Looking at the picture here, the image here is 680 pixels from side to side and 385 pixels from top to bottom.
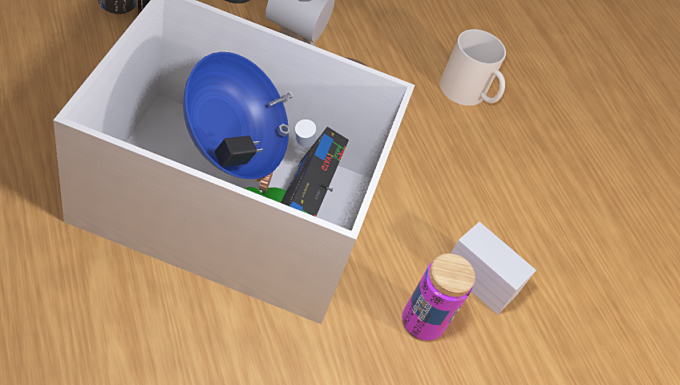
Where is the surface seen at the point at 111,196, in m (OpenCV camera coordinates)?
(-0.306, 0.006, 1.050)

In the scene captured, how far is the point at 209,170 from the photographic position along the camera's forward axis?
4.084 ft

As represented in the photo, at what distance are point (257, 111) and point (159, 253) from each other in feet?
0.84

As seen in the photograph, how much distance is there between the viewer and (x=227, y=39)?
1180 mm

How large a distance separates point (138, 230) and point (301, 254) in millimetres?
245

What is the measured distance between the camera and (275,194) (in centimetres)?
116.0

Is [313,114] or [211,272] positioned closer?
[211,272]

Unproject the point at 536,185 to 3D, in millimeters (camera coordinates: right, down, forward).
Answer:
(347, -12, 1384)

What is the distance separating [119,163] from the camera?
0.99 m

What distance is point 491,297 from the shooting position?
119.0 cm

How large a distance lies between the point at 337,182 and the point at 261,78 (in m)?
0.22

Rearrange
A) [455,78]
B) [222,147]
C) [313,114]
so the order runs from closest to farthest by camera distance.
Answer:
[222,147]
[313,114]
[455,78]

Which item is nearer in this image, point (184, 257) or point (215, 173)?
point (184, 257)

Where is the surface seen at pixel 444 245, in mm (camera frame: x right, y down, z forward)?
(168, 85, 1258)

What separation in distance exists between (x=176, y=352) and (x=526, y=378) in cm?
50.3

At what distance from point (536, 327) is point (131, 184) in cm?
63.8

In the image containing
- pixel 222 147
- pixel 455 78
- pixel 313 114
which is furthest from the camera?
pixel 455 78

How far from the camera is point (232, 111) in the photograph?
3.829 feet

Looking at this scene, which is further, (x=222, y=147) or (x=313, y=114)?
(x=313, y=114)

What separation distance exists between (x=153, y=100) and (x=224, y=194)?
39.9cm

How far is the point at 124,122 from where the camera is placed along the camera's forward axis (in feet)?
3.93

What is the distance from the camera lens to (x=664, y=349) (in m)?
1.23

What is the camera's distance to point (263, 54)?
1179 mm
